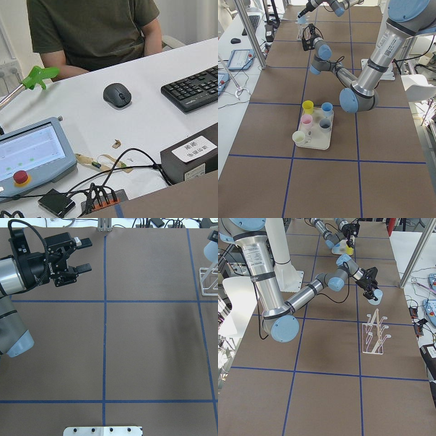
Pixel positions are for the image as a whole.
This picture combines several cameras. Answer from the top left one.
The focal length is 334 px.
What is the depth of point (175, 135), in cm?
82.3
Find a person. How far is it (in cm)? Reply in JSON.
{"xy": [94, 18], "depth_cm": 124.9}
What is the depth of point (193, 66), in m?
1.065
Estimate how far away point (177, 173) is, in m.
0.653
